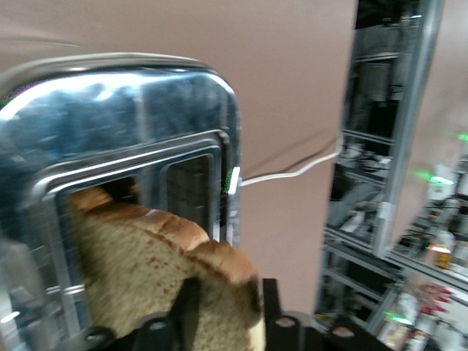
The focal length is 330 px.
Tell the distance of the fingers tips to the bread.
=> 4.9 centimeters.
